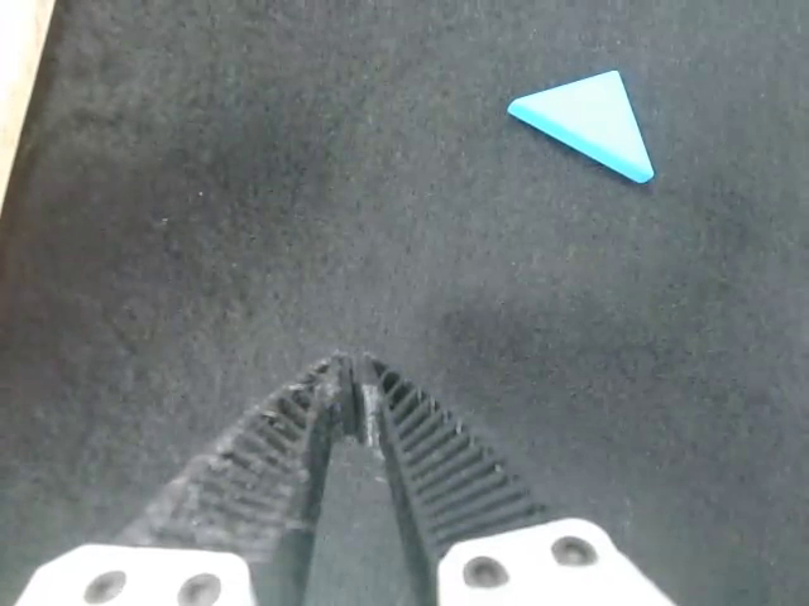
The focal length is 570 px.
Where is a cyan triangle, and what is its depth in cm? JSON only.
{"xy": [589, 119], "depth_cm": 17.6}
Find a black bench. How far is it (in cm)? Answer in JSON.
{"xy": [190, 190], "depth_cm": 17.1}
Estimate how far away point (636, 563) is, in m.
0.176
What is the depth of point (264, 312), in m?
0.170
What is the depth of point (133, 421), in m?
0.165
